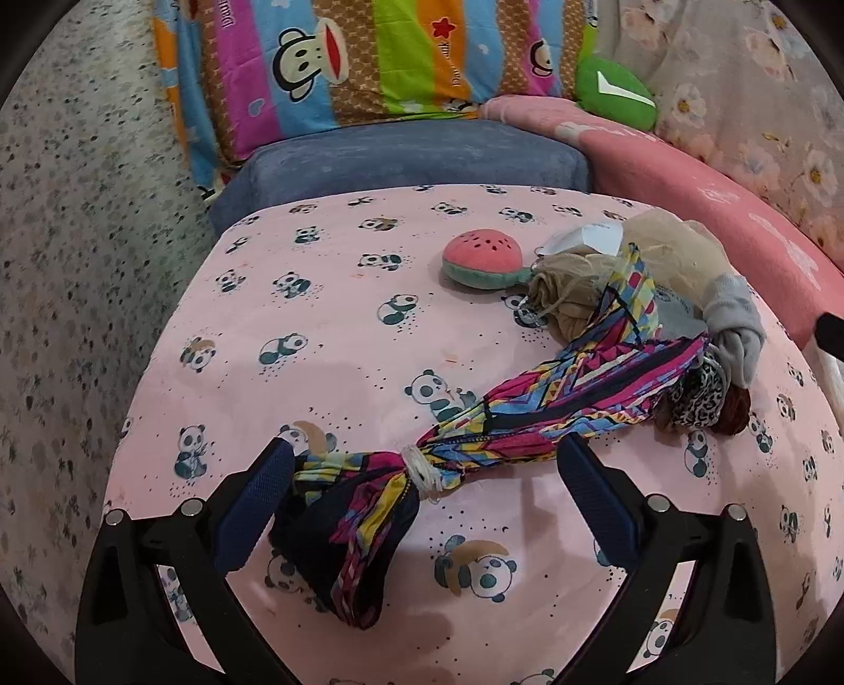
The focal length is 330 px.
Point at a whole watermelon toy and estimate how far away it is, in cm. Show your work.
Pixel: (480, 260)
Opposite edges: (441, 259), (523, 259)
Size in the image = 523 - 441 = 82 px
Actual size ~ 5.5 cm
Distance = focal length * actual size / size in the image = 330 * 5.5 / 82 = 22.1 cm
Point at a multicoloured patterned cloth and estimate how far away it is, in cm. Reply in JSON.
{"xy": [527, 411], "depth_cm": 13.1}
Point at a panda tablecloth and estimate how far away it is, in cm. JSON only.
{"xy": [316, 327], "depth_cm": 20.8}
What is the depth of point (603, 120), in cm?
74.2
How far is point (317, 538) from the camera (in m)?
0.100
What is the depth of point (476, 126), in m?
0.741
